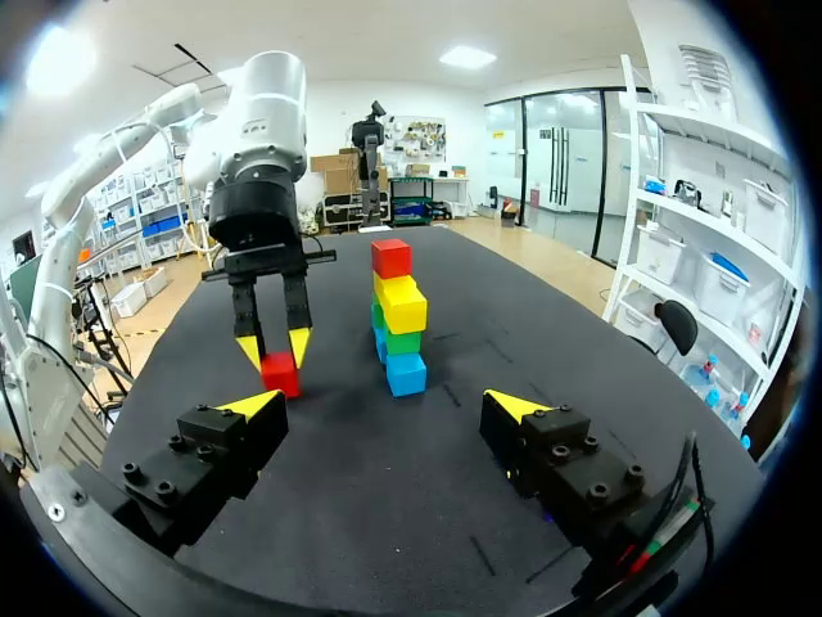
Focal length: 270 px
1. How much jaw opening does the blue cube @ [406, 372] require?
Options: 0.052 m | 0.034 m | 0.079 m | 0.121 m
0.034 m
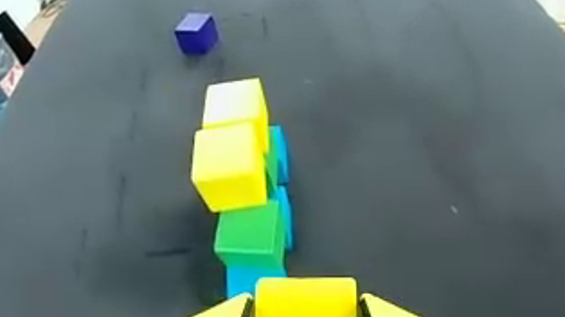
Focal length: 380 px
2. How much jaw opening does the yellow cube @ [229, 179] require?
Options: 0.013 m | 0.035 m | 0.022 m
0.035 m
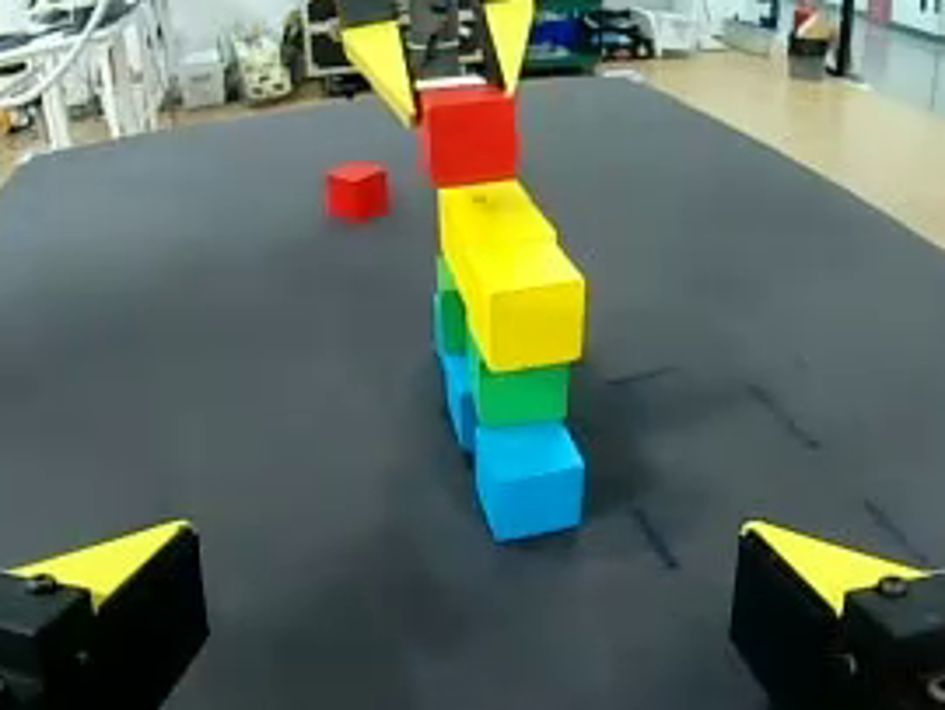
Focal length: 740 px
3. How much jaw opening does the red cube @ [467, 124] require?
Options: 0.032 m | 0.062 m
0.032 m
